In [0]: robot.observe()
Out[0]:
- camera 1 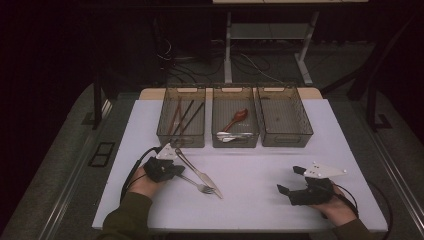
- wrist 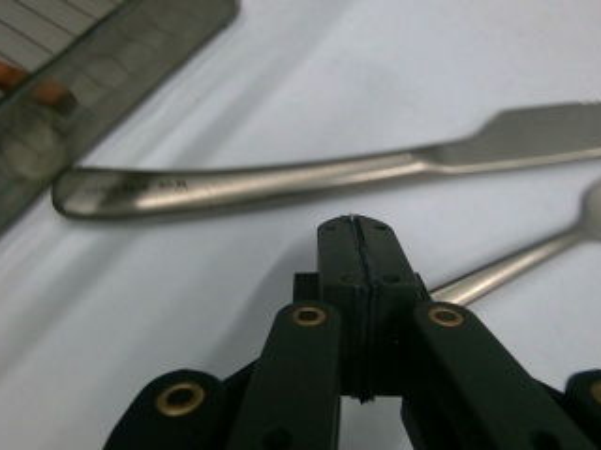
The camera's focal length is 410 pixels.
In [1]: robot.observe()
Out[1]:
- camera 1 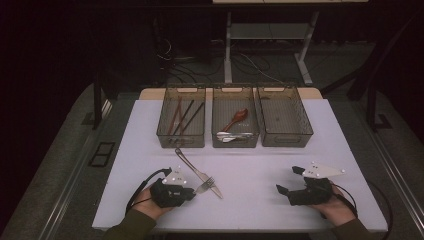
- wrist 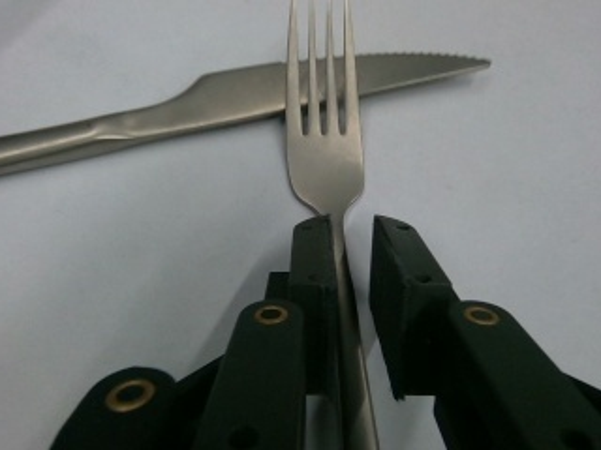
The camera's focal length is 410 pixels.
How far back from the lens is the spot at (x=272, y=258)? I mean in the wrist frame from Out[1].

0.11 m

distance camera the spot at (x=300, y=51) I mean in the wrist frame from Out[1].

0.15 m

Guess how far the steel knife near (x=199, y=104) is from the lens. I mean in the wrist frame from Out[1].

0.13 m

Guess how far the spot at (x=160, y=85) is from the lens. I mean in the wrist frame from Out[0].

0.14 m

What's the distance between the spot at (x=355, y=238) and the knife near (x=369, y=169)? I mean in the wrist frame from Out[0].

0.04 m

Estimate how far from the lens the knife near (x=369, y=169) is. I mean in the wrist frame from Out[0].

0.12 m

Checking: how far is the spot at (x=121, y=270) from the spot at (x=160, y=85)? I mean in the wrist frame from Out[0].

0.07 m

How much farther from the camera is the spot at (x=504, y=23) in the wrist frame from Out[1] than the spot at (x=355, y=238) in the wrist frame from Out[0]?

0.06 m

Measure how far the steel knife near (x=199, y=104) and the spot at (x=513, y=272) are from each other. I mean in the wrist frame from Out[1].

0.11 m

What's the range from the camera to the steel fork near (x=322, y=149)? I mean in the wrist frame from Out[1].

0.13 m

